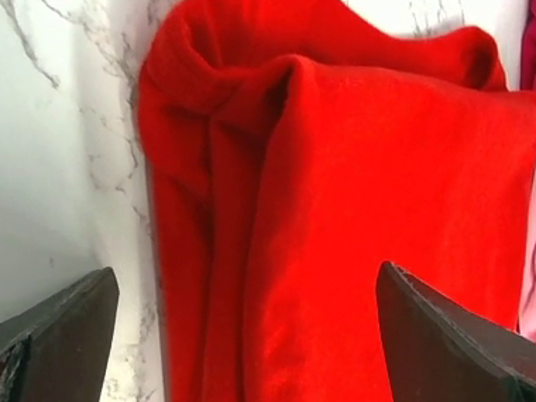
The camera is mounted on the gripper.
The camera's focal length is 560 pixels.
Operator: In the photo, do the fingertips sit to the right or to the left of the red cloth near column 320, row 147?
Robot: left
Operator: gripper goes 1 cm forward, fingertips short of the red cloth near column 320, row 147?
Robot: yep
